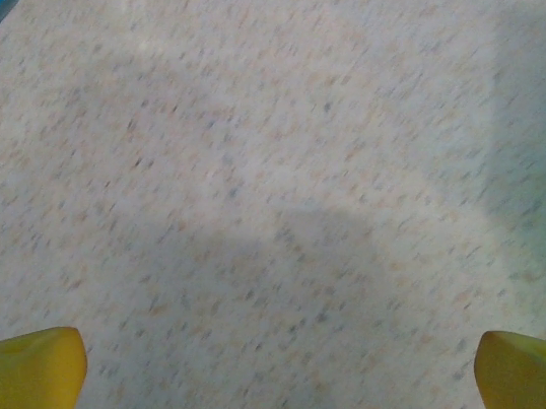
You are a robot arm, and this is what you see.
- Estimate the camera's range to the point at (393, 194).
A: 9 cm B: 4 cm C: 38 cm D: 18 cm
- D
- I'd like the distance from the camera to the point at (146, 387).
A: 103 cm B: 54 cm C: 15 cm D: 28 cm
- C
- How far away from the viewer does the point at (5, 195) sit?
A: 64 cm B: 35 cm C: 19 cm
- C
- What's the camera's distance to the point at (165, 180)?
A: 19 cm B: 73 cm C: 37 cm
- A
